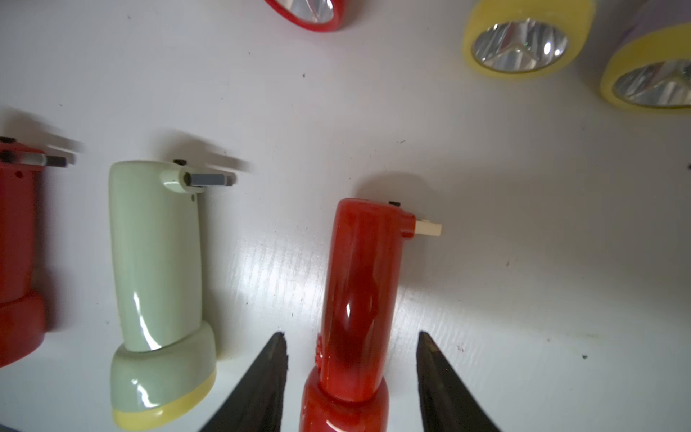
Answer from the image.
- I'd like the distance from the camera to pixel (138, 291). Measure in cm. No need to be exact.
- 12 centimetres
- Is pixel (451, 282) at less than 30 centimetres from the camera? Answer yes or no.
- yes
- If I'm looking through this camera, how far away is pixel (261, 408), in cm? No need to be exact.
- 7 centimetres
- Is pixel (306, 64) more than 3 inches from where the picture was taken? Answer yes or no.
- yes
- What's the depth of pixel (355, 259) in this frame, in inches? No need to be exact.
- 4 inches
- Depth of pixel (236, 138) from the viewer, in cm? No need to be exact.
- 14 centimetres
